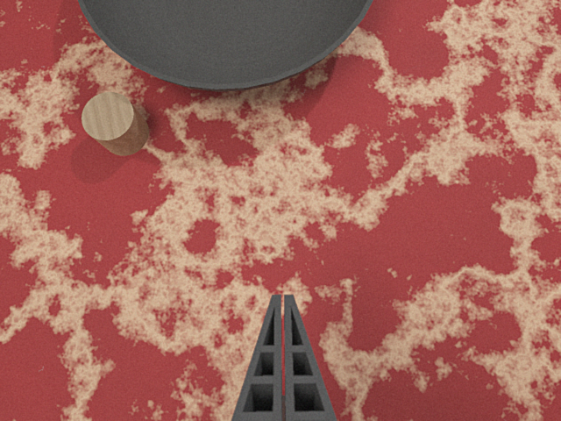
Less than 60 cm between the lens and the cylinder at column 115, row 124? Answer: Yes
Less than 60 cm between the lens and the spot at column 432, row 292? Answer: Yes
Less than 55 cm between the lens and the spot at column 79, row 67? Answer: Yes
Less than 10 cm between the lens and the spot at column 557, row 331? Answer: No
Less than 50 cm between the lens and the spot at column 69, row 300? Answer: Yes
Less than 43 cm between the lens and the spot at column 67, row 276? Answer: Yes
